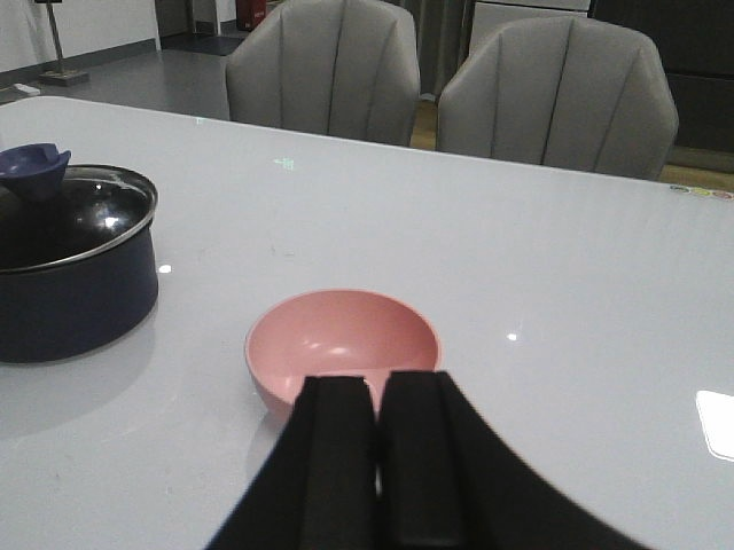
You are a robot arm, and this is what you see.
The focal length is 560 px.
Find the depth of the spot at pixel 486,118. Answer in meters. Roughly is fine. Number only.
1.24

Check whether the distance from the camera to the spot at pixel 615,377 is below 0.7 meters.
yes

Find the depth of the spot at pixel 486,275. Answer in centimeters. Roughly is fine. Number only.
59

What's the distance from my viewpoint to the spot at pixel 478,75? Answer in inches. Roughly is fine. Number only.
48

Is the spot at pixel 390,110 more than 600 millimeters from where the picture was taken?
yes

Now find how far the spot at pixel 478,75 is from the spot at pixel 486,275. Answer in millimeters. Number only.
757

